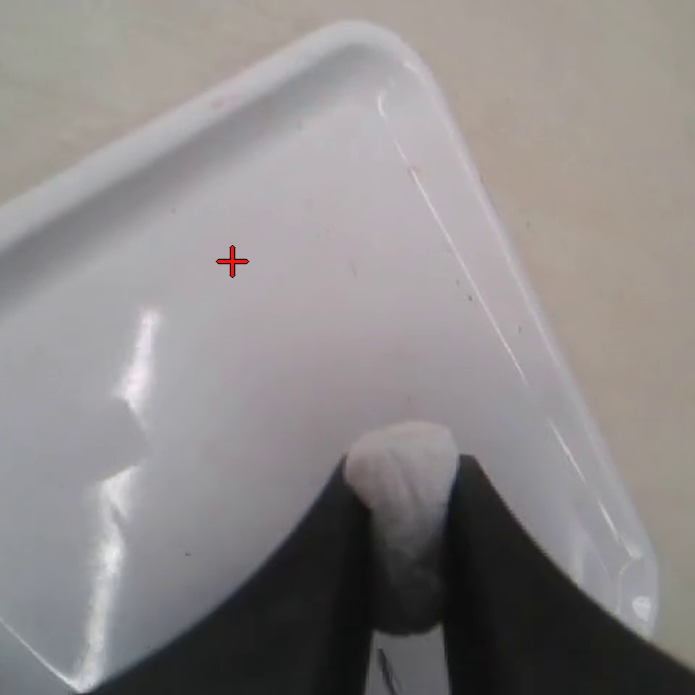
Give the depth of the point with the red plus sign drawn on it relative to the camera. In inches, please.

roughly 7.1 in

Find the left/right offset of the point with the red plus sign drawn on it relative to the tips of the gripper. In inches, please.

1.8 in left

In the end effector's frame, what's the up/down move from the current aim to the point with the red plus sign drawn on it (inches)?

0.8 in up

